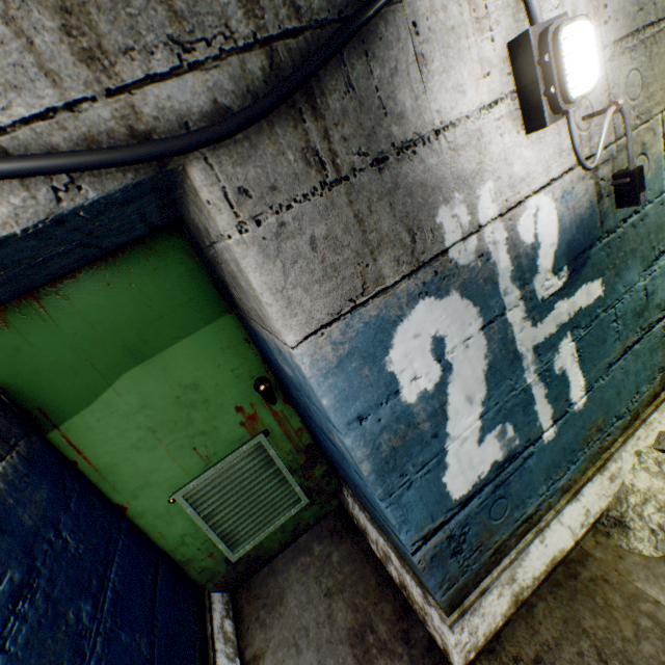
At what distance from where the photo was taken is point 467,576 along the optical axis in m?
1.44

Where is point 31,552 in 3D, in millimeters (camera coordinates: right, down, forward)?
(-1064, 777, 1176)

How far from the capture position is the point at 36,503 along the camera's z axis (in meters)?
1.32

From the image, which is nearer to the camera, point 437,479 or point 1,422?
point 437,479

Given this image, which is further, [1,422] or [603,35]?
[1,422]

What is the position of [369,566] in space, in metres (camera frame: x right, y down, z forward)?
(0.22, 1.37, 1.94)

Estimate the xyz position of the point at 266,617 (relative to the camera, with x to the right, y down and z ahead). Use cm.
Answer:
(-39, 168, 195)

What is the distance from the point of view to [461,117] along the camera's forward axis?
3.37 ft

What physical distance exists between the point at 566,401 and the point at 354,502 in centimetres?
141

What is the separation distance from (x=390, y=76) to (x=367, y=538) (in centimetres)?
228

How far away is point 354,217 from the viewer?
940mm

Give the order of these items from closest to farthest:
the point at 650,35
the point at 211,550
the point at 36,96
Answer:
the point at 36,96
the point at 650,35
the point at 211,550

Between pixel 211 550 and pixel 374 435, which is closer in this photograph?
pixel 374 435

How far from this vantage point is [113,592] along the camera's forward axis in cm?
141

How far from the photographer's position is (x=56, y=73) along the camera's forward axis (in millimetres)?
619

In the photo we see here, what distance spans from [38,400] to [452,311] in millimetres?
1893

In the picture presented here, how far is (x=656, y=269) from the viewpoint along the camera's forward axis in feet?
5.36

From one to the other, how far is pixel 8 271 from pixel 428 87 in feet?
4.29

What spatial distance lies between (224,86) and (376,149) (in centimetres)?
41

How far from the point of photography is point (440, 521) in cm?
131

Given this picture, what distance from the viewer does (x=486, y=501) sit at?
1408mm

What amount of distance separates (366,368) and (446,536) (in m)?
0.85

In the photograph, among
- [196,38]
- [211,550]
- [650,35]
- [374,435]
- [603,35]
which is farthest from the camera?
[211,550]
